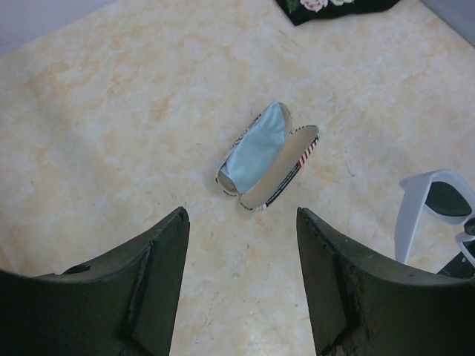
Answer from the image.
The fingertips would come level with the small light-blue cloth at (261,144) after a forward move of 227 millimeters.
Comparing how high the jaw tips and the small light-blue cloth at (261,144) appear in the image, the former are lower.
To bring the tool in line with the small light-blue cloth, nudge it right.
